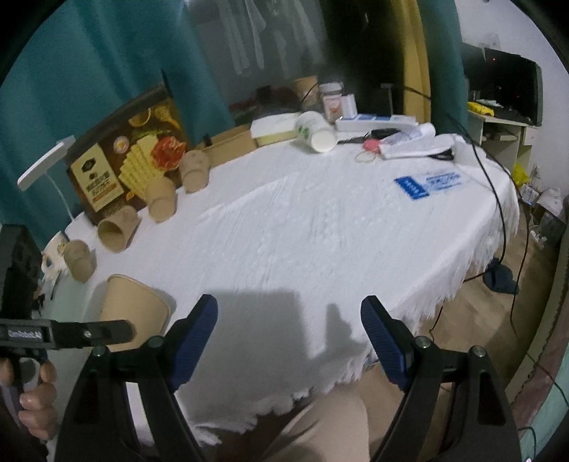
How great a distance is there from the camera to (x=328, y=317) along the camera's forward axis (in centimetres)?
16.6

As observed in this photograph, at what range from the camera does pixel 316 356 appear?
0.15m

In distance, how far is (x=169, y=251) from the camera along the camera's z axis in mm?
295

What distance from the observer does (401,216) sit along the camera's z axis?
22.3 centimetres

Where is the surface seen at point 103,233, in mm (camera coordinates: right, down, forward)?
(-379, -10, 328)

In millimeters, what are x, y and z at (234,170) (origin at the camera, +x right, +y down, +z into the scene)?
(-119, -152, 458)

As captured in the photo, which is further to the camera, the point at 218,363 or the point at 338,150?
the point at 338,150

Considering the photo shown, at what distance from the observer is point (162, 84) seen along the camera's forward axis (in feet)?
1.11

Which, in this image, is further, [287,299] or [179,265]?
[179,265]

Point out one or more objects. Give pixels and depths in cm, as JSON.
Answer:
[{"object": "food box", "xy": [124, 156], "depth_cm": 38.3}, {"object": "blue card", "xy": [427, 185], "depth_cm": 24.9}]

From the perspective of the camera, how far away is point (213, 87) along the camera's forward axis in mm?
452

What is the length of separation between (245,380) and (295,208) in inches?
8.41

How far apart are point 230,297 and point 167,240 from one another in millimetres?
189

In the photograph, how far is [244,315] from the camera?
18.7 centimetres

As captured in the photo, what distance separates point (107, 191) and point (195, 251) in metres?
0.38

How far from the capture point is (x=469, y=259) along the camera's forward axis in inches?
7.88

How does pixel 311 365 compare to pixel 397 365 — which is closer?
pixel 397 365

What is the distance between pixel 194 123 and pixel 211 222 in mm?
374
